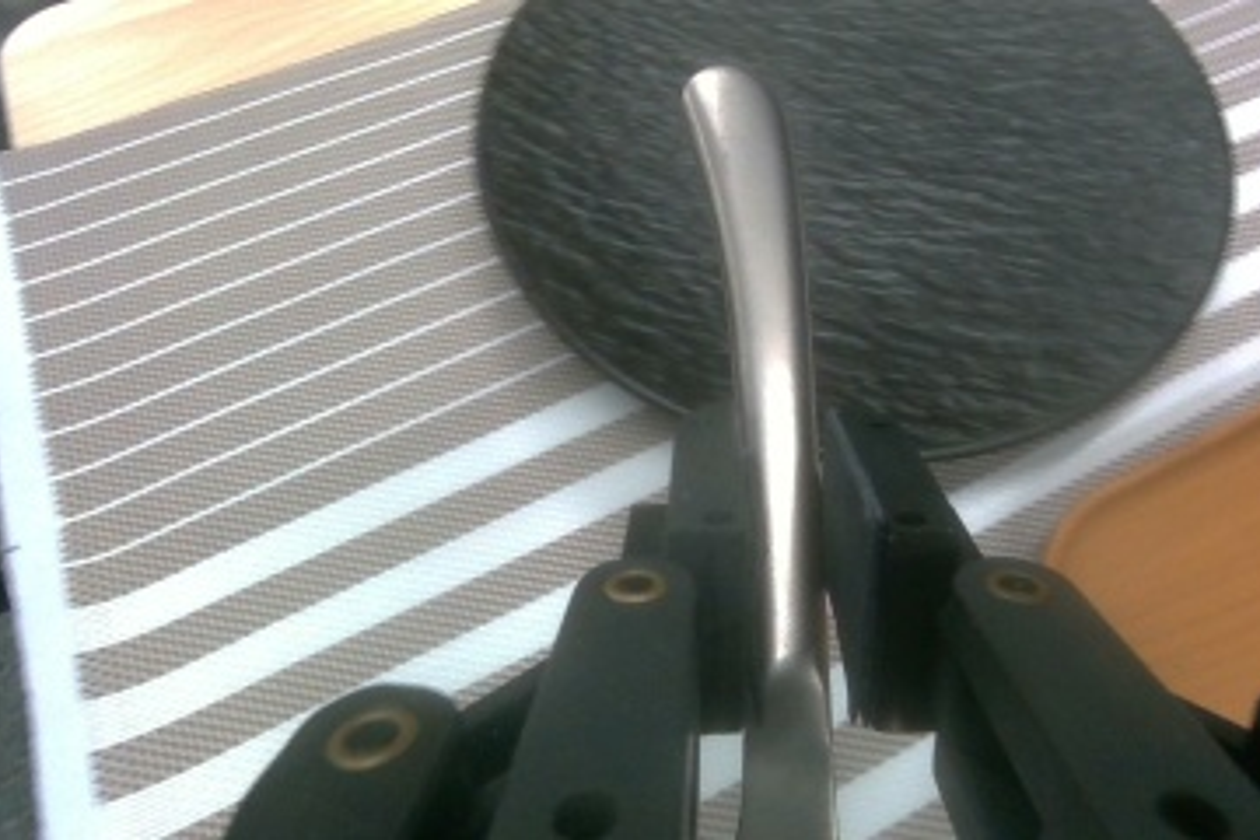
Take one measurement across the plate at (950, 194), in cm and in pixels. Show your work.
Actual size ~ 19.1 cm
Opposite edges: (495, 229), (1230, 229)
Size in pixels = 1230 - 495 = 735 px
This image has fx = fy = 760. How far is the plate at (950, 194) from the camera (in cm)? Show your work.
Distance = focal length * actual size / size in pixels = 760 * 19.1 / 735 = 19.7 cm
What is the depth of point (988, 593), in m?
0.069
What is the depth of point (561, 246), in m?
0.197
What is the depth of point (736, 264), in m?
0.098
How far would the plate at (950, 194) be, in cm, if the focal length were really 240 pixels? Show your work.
Distance = focal length * actual size / size in pixels = 240 * 19.1 / 735 = 6.2 cm
